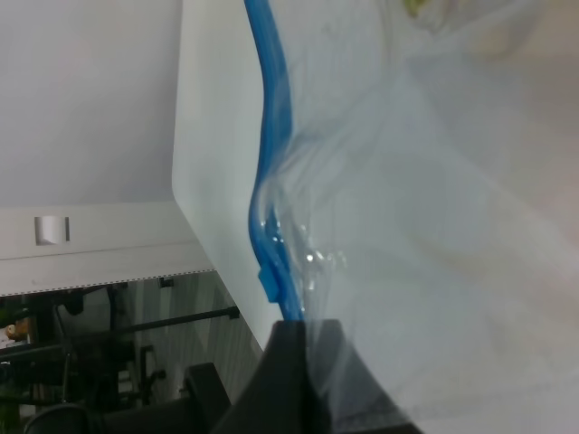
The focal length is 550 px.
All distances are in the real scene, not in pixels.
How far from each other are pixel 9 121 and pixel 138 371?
11.180 feet

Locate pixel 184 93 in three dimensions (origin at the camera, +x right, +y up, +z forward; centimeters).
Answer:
(-12.5, 14.5, 64.4)

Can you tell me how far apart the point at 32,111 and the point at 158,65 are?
154 millimetres

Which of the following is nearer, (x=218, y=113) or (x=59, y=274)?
(x=218, y=113)

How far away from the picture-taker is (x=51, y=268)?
1259 mm

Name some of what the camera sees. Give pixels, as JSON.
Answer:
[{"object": "strip", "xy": [271, 136]}]

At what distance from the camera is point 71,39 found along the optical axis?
1.989 ft

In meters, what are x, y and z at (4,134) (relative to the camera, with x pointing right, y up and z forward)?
(-0.334, 0.098, 0.649)

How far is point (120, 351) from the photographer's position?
3.834 m

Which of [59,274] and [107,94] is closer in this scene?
[107,94]

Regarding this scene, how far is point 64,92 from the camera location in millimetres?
643

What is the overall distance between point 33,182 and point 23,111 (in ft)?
0.339

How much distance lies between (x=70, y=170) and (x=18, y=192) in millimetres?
69

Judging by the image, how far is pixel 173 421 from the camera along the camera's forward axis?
52.0cm

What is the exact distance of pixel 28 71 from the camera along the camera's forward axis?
2.007 feet

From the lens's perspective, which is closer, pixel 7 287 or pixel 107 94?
pixel 107 94

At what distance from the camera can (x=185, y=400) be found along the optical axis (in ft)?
1.807

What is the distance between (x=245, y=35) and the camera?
0.477 m
